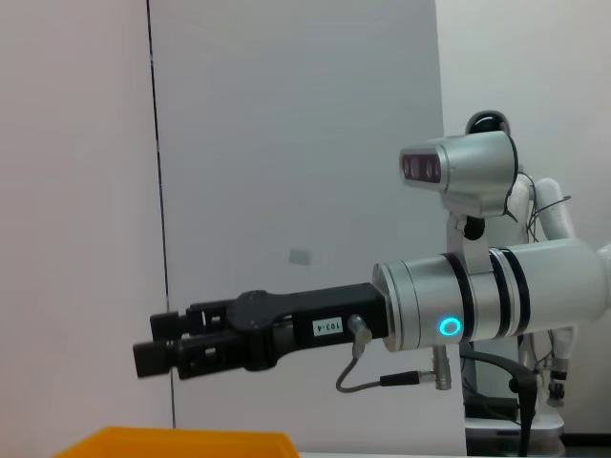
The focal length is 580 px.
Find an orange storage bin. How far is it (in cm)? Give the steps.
Position in the image: (113, 443)
Edges: (79, 442), (290, 442)
Span in pixels = 290 - 79 = 211 px
True span ≈ 18.9 cm
Distance from the camera = focal length × true span / span in pixels = 580 × 18.9 / 211 = 52.0 cm
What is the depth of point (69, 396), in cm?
62.0
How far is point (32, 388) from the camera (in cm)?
57.1
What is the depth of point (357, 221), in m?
0.767
